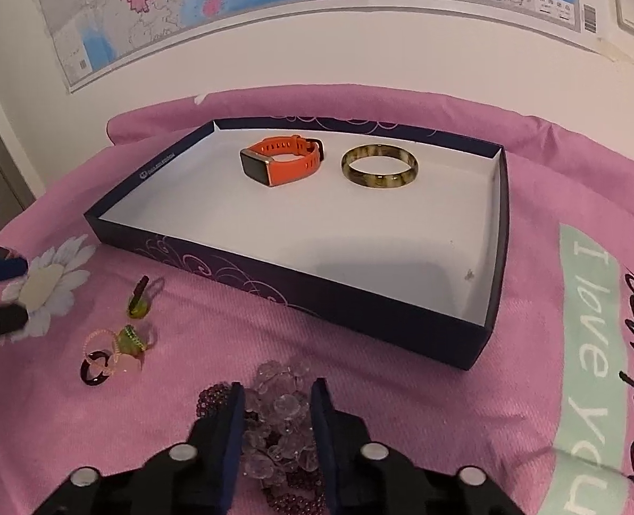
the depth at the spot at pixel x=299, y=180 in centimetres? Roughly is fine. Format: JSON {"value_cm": 26}
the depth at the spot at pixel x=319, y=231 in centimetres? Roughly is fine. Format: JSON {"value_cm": 21}
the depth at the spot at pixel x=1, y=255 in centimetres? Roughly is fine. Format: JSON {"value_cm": 27}
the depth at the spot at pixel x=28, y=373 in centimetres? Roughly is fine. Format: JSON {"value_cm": 15}
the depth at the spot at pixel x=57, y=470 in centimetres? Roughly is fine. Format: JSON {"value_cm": 10}
